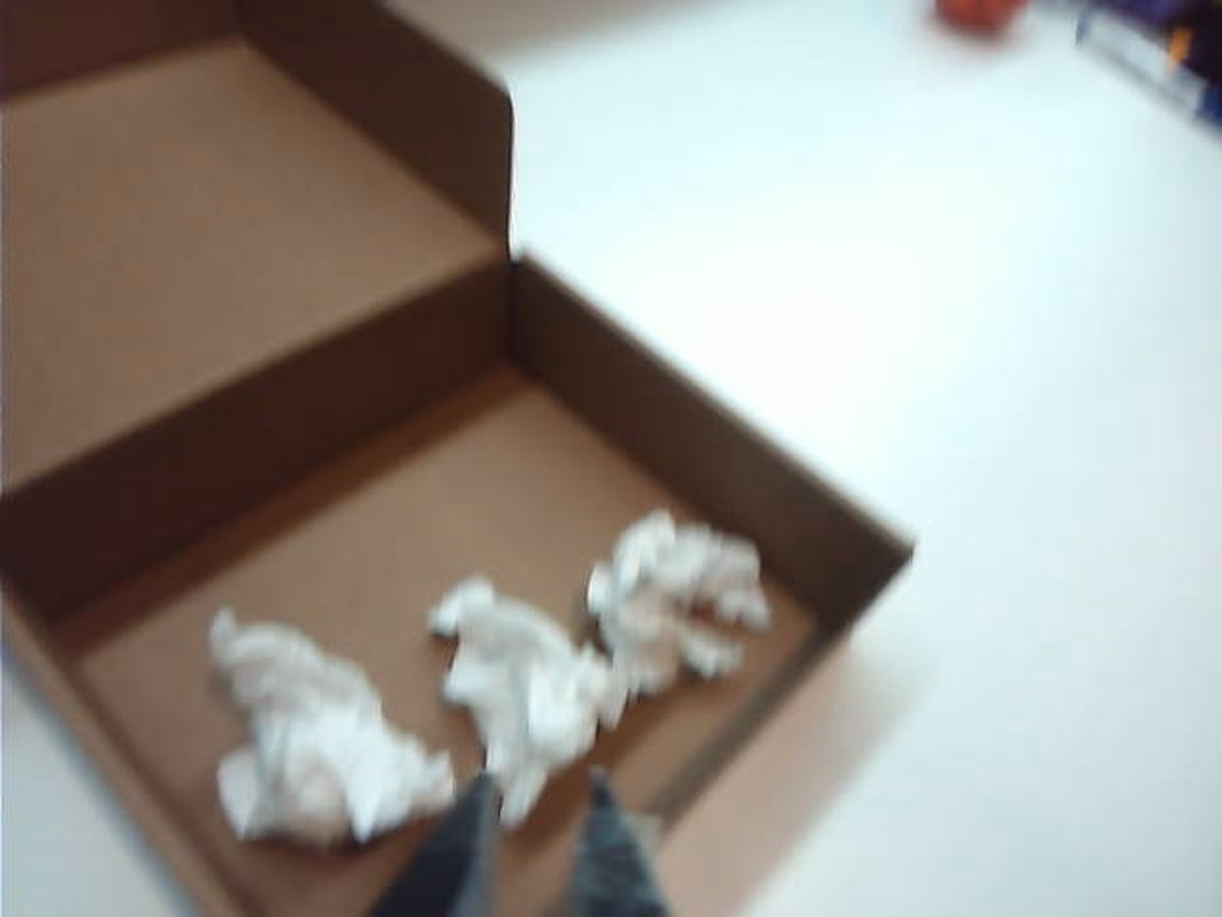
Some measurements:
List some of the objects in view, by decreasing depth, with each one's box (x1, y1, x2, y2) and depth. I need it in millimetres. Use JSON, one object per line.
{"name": "brown cardboard box", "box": [0, 0, 909, 915], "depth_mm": 281}
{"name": "crumpled white tissue", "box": [586, 510, 771, 695], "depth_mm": 262}
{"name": "crumpled white tissue", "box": [430, 577, 626, 827], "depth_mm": 252}
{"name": "crumpled white tissue", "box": [210, 608, 454, 848], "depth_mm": 231}

